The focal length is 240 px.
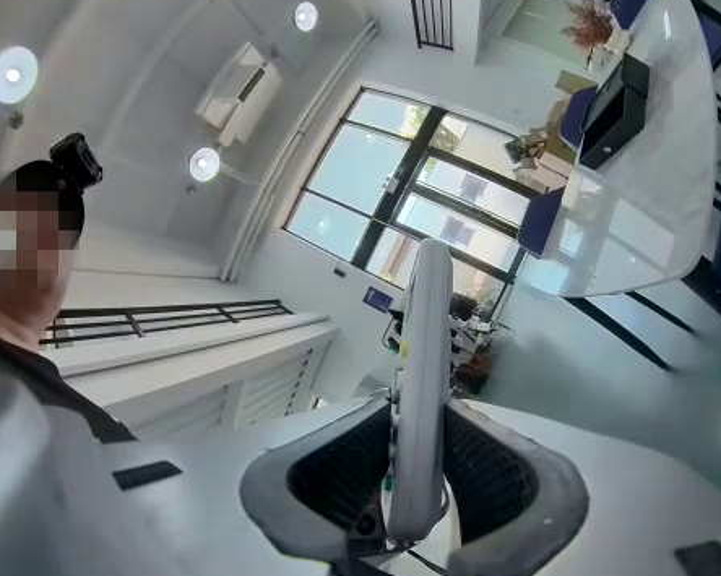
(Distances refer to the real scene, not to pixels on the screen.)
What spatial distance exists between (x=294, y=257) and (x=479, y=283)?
338.7 centimetres

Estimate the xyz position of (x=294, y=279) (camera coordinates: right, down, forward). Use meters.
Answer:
(-1.234, -0.149, 4.664)

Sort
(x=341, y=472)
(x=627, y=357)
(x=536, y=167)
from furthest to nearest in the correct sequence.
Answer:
(x=536, y=167) → (x=627, y=357) → (x=341, y=472)

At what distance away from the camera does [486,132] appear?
11.885 ft

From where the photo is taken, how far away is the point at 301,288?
4620 millimetres

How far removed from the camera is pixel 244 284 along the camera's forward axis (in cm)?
506.2

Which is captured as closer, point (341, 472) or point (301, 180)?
point (341, 472)

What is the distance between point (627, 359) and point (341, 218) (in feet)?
14.974

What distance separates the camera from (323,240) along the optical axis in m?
4.656

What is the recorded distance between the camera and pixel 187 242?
14.470 ft

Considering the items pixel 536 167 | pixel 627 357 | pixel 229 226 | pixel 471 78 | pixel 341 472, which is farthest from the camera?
pixel 229 226

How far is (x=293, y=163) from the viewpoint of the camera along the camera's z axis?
459.6cm

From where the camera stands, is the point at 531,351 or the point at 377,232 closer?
the point at 531,351

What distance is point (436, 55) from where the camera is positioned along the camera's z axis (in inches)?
139.05

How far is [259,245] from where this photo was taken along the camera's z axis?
16.220 ft

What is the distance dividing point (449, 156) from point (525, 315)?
3072 millimetres

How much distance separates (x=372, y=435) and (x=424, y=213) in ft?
14.346

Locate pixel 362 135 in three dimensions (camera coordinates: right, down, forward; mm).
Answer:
(-53, -3013, 4442)

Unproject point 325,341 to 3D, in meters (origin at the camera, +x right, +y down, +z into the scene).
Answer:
(-0.605, 0.907, 4.206)

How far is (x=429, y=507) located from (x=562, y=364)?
124.80 inches

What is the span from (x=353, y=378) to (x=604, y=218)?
4362 millimetres

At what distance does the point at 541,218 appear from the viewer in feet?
2.482
